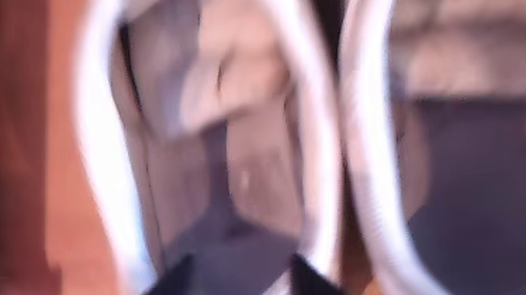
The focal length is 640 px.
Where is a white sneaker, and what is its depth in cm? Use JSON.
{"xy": [207, 101], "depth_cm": 23.2}
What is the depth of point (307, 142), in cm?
19.7
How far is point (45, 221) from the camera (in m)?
0.296
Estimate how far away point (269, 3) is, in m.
0.187
